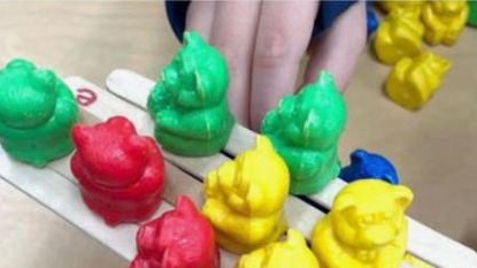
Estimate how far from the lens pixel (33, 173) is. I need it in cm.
32.3 centimeters
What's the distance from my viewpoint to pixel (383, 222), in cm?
28.9 centimeters
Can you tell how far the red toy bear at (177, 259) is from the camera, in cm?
27.7 centimeters
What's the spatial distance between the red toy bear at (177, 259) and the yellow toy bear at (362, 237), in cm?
4.9 centimeters
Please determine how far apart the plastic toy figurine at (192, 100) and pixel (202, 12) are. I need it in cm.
12.3 centimeters
